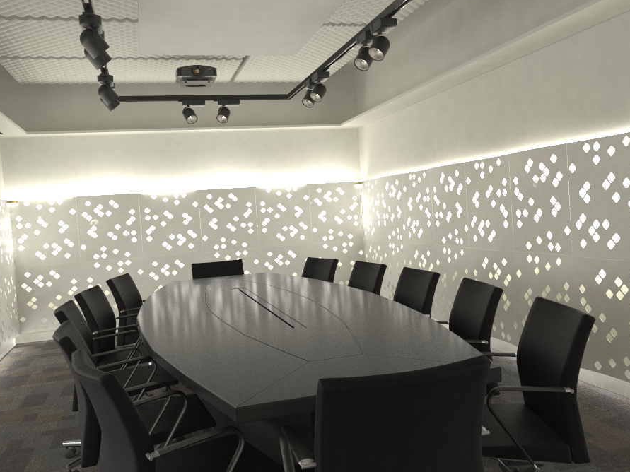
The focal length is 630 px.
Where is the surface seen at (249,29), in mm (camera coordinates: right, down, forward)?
(-367, -1155, 3497)

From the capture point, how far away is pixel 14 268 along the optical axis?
6109 millimetres

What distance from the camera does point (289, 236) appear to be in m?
6.80

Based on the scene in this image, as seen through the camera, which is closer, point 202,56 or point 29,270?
point 202,56

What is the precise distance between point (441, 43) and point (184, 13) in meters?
2.59

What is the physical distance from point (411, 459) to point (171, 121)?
5.70 m

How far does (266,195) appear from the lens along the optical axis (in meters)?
6.75

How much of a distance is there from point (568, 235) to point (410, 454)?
257cm

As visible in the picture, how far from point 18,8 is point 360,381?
3681 millimetres

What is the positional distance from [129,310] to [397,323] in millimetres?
2274

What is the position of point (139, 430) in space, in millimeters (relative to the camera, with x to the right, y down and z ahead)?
(-434, 482, 1569)

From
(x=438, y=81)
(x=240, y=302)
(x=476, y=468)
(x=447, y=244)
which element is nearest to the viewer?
(x=476, y=468)

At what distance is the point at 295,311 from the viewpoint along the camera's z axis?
9.55 feet

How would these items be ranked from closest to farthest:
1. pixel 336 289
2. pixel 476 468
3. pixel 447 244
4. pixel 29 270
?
pixel 476 468 → pixel 336 289 → pixel 447 244 → pixel 29 270

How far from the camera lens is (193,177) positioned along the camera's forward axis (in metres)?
6.67

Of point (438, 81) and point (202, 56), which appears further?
point (202, 56)

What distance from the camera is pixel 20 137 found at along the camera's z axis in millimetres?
6196

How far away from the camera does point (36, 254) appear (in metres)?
6.29

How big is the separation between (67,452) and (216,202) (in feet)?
12.9

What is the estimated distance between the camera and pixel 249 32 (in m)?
3.55

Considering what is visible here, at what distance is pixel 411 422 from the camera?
1.41 meters

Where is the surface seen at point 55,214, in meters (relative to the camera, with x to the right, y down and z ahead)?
(-2.54, -0.21, 6.20)
